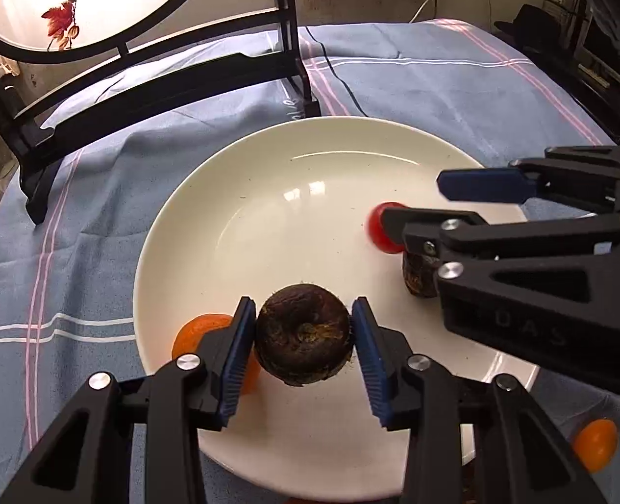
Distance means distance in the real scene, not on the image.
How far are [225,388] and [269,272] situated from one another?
0.393ft

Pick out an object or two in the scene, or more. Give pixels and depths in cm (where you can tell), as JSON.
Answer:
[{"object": "white plate", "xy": [257, 213], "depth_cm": 21.4}, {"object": "orange mandarin", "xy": [198, 333]}, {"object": "tomato", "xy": [384, 228], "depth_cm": 13.9}, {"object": "dark brown wrinkled fruit", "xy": [303, 334], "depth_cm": 11.0}]

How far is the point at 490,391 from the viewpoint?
0.216 ft

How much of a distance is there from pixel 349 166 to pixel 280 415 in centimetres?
18.2

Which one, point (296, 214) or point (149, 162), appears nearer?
point (296, 214)

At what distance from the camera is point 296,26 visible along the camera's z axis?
0.238 m

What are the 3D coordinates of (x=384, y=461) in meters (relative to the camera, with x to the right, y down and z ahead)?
(0.037, 0.104, 0.119)

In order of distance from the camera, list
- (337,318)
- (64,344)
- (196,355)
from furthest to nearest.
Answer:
1. (64,344)
2. (337,318)
3. (196,355)

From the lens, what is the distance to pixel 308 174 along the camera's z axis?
22.7cm

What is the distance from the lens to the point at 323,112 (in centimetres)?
28.8

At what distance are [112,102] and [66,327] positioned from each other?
23.5 cm

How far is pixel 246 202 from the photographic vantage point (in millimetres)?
218

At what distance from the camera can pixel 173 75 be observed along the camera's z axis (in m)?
0.250

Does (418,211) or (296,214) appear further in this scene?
(296,214)

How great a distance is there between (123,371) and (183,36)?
0.293 m

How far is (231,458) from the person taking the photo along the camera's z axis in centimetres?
11.2

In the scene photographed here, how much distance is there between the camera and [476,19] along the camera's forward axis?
76.6 cm

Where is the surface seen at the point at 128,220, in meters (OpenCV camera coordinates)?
(-0.159, -0.025, 0.229)
